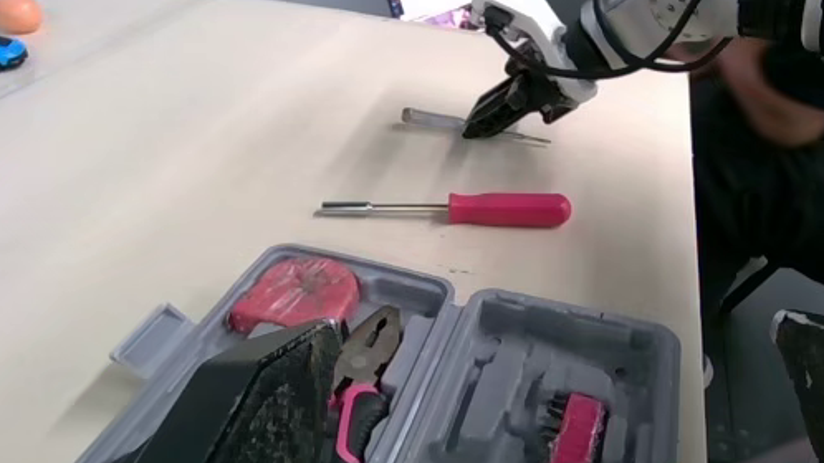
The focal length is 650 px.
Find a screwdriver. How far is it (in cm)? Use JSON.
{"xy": [525, 210], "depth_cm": 45.0}
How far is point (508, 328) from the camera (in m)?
0.362
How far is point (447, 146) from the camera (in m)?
0.543
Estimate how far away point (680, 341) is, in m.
0.379
